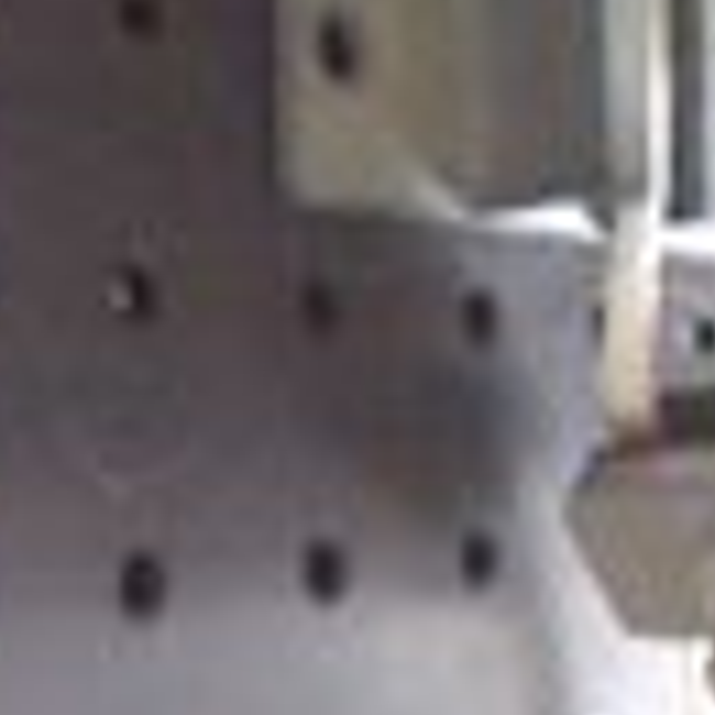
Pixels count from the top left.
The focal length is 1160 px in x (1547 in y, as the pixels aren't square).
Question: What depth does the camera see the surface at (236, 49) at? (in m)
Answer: 0.14 metres or so.

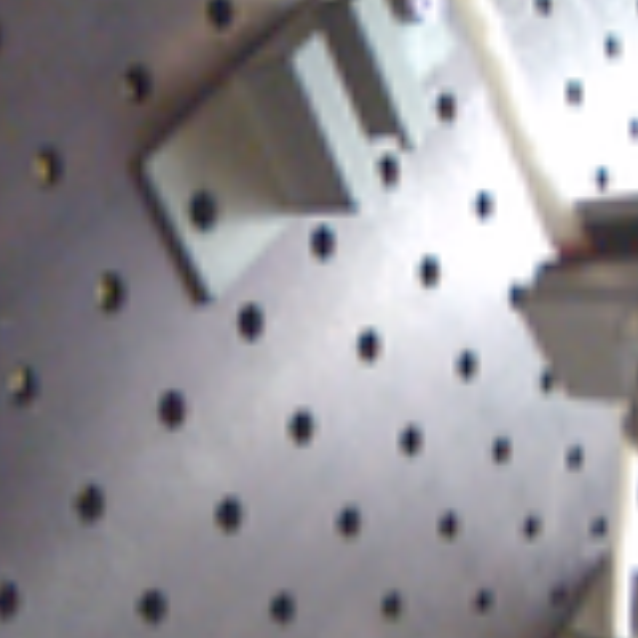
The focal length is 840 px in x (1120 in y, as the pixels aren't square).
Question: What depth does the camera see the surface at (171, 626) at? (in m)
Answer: 0.19 metres or so.

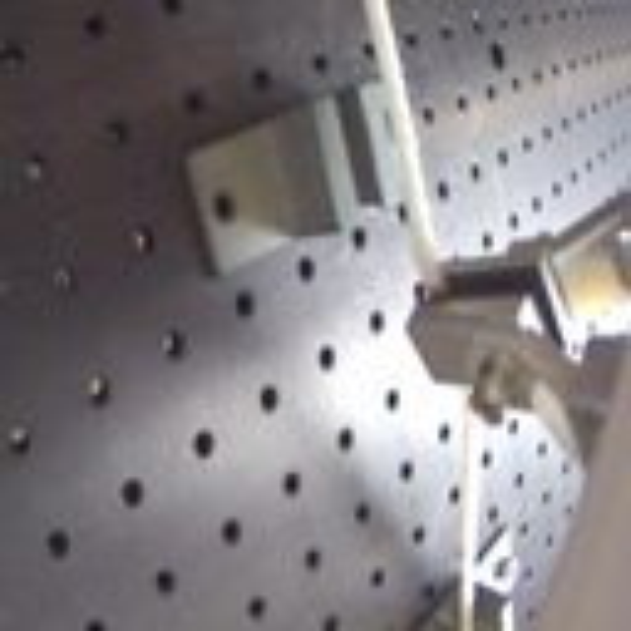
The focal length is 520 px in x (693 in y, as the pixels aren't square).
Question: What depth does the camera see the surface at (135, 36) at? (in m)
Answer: 0.14 metres or so.

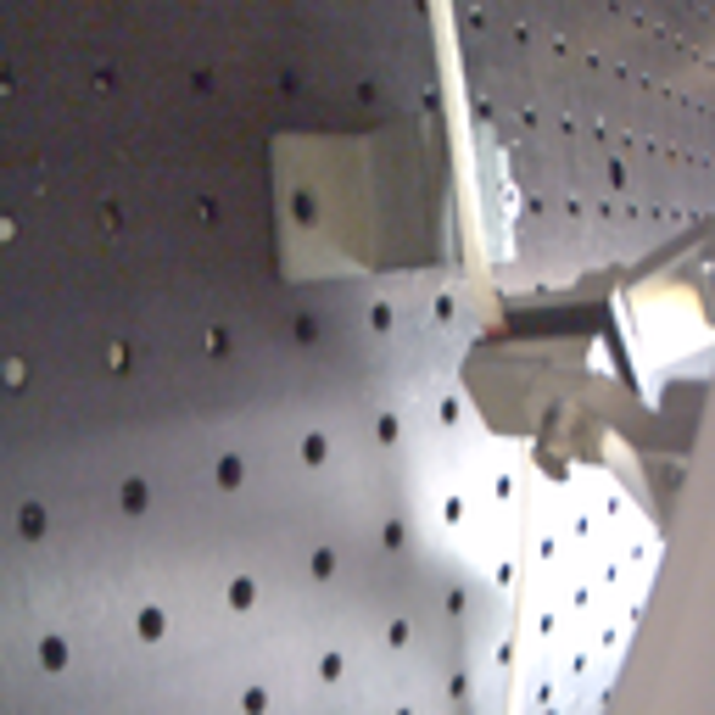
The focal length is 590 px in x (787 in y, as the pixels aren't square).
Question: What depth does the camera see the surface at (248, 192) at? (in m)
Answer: 0.14 metres or so.

